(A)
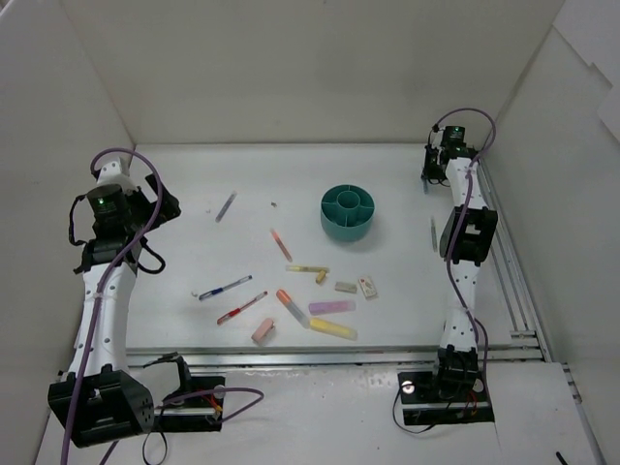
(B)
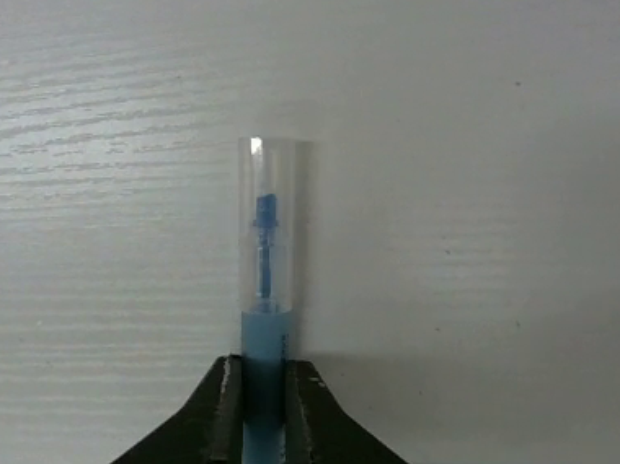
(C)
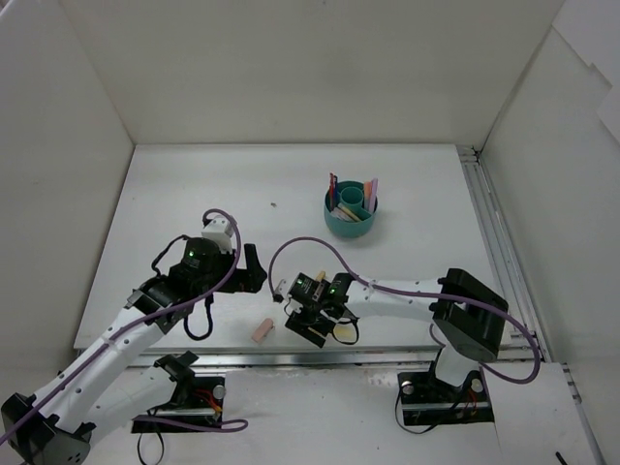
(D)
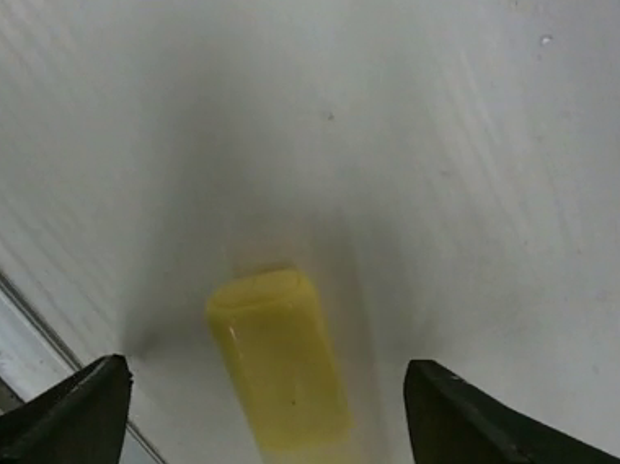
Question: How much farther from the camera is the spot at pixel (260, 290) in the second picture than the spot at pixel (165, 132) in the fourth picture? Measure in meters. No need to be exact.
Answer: 0.02 meters.

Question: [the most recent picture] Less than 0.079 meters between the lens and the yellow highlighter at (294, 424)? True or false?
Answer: False.

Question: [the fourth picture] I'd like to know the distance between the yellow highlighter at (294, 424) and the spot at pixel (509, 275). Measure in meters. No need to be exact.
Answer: 0.06 meters.

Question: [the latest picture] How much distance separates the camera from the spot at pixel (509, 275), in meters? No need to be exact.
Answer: 0.15 meters.

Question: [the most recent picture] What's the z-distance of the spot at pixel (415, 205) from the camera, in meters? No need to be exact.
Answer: 0.14 meters.

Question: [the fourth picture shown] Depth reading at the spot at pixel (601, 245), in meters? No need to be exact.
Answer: 0.14 meters.

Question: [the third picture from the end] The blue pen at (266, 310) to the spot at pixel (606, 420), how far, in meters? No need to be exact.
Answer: 0.08 meters.

